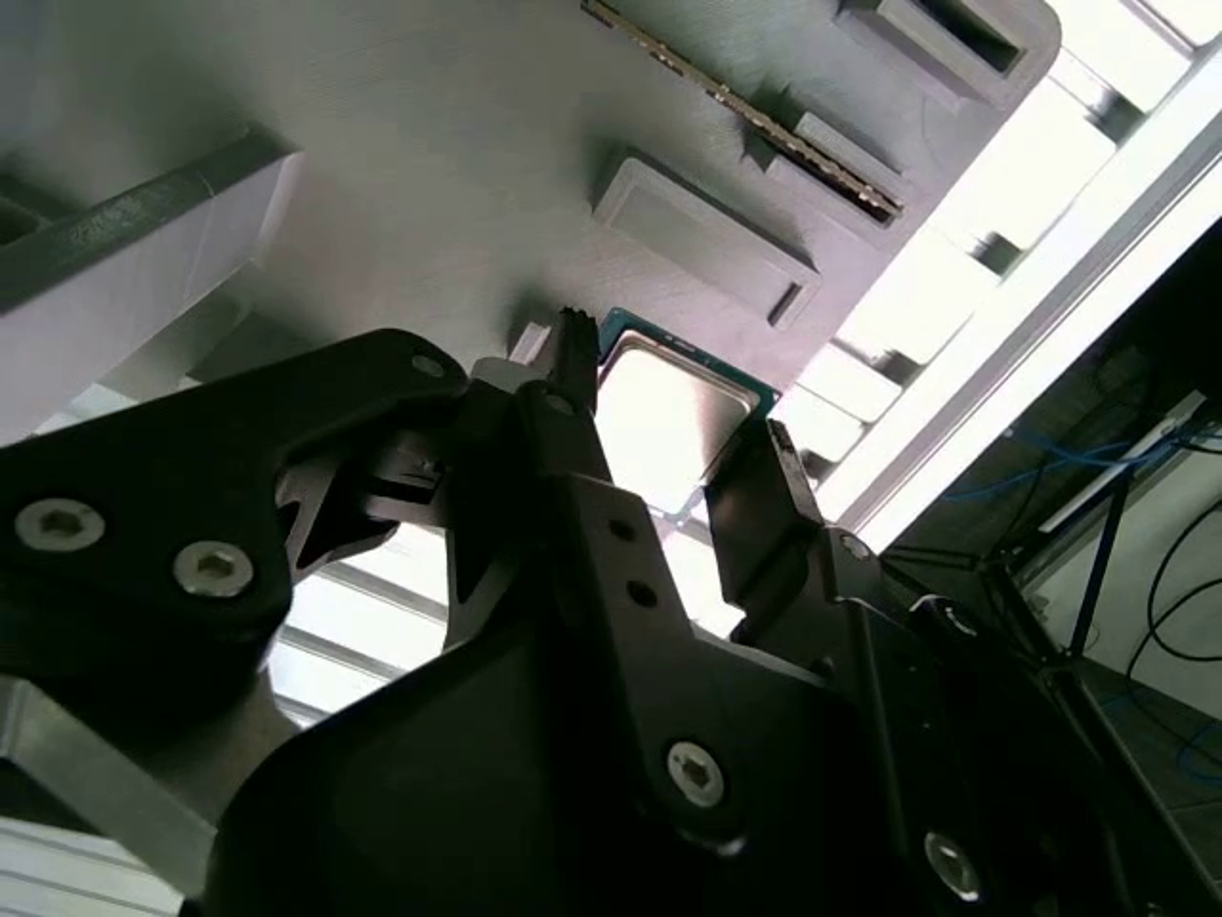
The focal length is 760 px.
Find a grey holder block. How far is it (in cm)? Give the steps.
Position in the image: (646, 205)
Edges: (611, 183), (808, 304)
Size in pixels = √((808 - 611)² + (304 - 183)²) = 231 px
Physical size ≈ 5.7 cm
Depth = focal length × physical size / size in pixels = 760 × 5.7 / 231 = 18.8 cm
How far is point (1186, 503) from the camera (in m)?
1.14
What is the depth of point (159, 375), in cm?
21.9
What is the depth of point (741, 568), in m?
0.14
